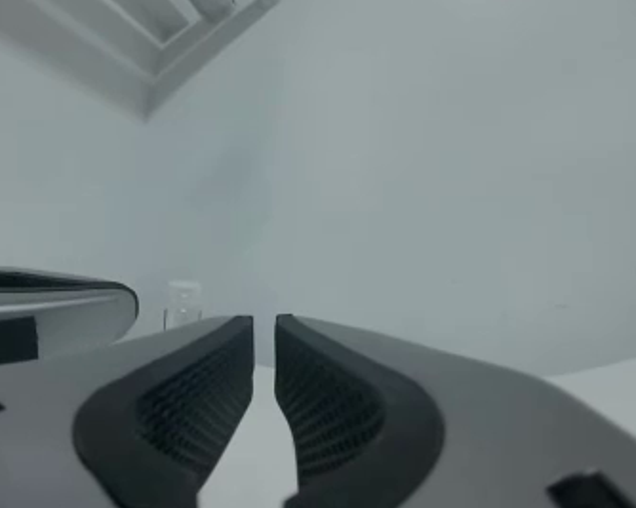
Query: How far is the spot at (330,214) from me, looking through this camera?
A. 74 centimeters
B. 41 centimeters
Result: A
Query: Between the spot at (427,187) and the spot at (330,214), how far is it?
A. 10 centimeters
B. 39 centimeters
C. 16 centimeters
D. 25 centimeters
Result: D
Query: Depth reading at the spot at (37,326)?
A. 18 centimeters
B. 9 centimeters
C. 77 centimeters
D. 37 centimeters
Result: B
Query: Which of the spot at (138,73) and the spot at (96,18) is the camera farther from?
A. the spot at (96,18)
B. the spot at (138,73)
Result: B
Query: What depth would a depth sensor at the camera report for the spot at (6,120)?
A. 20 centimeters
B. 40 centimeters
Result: B
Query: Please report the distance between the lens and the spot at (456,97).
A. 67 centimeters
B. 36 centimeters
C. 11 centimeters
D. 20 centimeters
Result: A
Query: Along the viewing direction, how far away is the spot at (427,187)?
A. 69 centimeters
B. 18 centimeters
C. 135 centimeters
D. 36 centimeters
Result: A
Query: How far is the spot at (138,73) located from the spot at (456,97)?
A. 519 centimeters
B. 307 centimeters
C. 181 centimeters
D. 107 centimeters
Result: D
